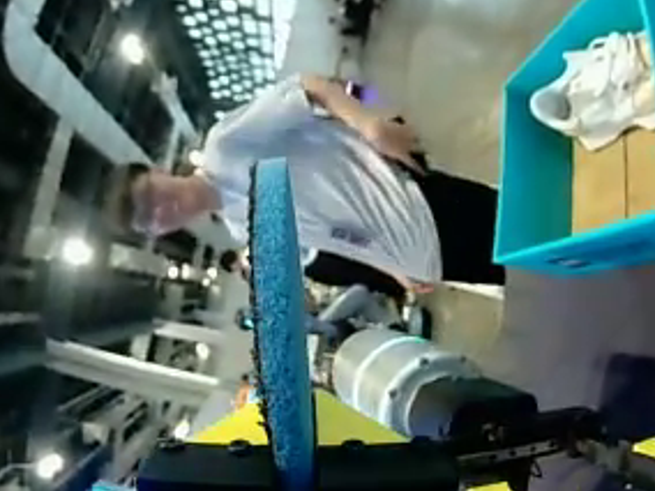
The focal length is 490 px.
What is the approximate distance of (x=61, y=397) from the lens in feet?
19.108

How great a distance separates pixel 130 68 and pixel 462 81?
511.6 centimetres

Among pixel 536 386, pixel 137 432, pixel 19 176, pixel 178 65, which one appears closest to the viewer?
pixel 536 386

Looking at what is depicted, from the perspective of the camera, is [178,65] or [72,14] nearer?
[72,14]

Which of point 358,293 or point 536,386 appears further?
point 358,293

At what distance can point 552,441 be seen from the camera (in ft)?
0.835

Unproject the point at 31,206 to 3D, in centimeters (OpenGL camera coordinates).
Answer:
(-353.9, 42.5, -502.9)

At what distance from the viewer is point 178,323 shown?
687.8 cm

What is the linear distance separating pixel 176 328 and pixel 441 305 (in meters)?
4.541

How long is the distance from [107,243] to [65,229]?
0.932m

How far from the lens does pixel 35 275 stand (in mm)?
5267

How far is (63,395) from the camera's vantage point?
19.270 feet

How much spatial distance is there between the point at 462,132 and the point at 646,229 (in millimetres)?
3420

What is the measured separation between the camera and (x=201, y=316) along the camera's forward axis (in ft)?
22.961

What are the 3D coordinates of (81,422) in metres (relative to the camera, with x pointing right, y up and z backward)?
(-3.545, -2.670, -6.137)

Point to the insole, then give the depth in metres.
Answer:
(282,314), 0.091 metres

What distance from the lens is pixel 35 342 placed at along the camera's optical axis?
5293 millimetres

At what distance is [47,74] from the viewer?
188.99 inches
